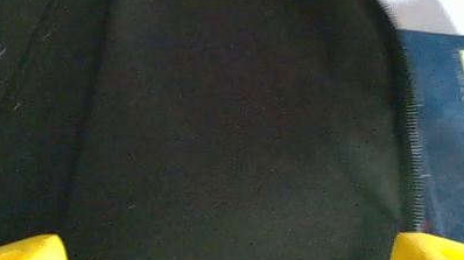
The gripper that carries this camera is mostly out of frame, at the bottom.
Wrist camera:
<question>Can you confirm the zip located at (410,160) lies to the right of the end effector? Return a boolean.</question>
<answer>true</answer>
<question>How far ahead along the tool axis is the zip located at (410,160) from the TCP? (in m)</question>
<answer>0.110 m</answer>
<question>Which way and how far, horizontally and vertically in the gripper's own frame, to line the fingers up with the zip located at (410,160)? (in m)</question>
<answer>right 0.086 m and down 0.055 m</answer>
